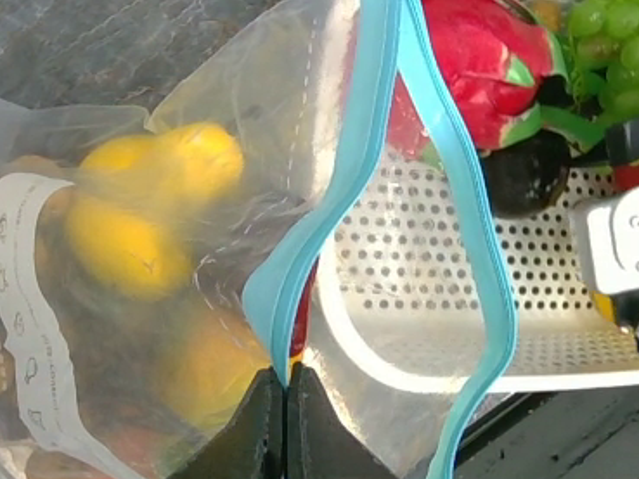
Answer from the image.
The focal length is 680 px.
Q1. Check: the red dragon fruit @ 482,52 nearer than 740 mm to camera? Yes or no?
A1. yes

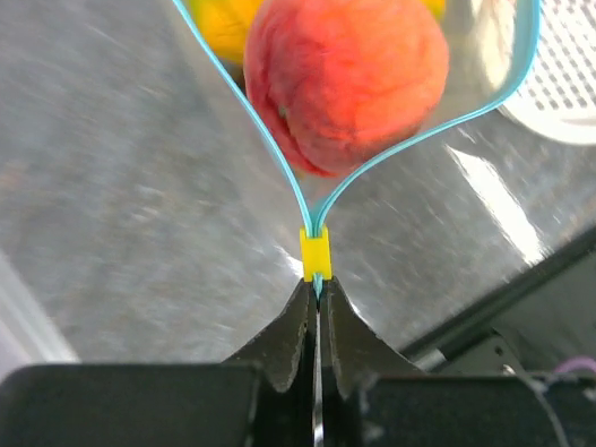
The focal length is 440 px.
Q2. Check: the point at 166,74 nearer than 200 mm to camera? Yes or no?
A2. no

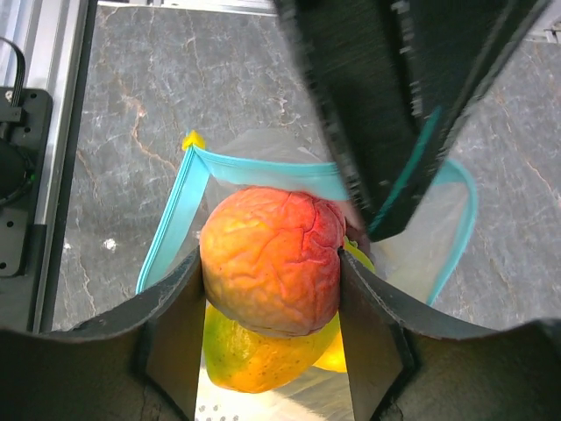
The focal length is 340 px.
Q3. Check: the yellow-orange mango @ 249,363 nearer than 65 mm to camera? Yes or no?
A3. no

